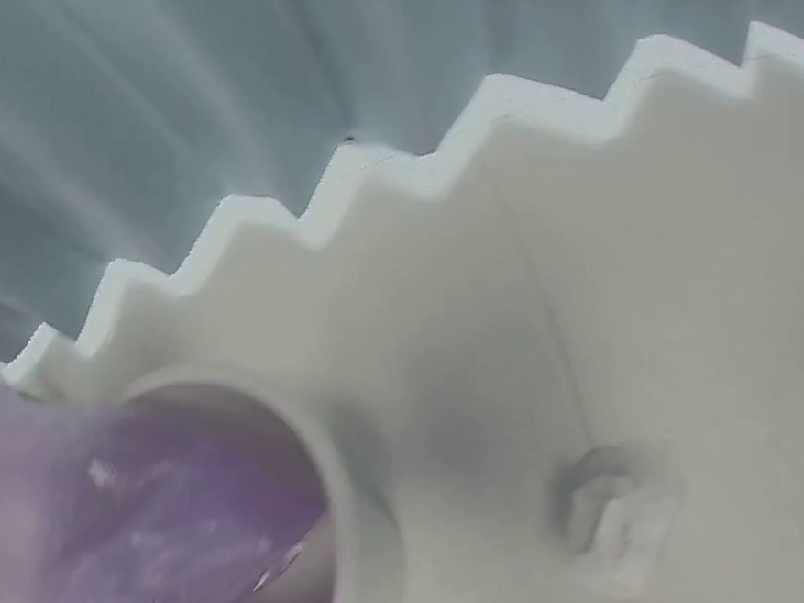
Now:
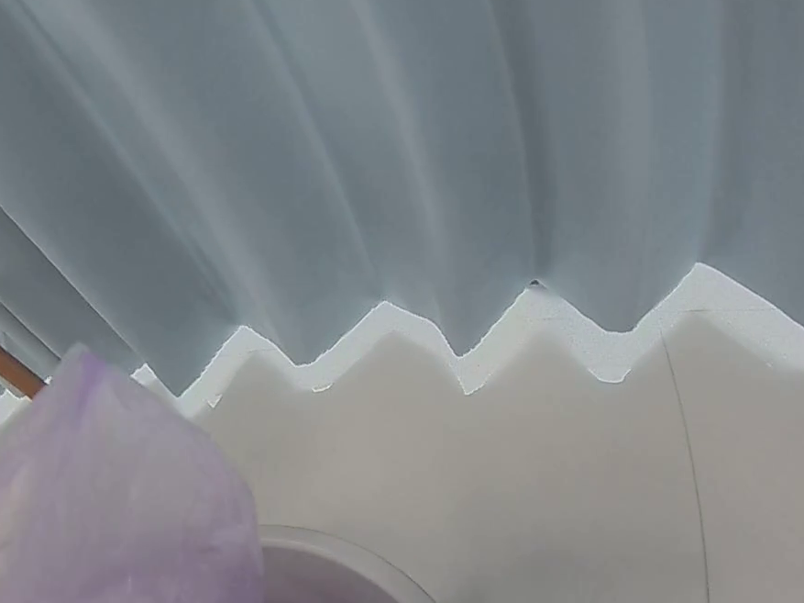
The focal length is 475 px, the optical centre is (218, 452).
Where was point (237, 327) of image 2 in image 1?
[109, 262]
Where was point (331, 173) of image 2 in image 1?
[139, 101]
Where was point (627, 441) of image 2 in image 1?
[460, 242]
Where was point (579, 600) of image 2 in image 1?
[454, 382]
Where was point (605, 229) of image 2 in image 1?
[383, 72]
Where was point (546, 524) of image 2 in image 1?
[409, 331]
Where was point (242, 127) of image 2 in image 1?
[48, 88]
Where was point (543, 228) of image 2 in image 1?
[334, 88]
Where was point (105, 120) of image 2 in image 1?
out of view
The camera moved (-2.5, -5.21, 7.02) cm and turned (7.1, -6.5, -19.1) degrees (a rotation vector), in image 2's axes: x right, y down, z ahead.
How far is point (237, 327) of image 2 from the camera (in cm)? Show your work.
Match in image 1: (109, 262)
Lens distortion: too large to triangulate
Estimated depth ≈ 66.5 cm
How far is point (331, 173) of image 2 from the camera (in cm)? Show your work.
Match in image 1: (139, 101)
Lens distortion: too large to triangulate
Estimated depth ≈ 41.7 cm
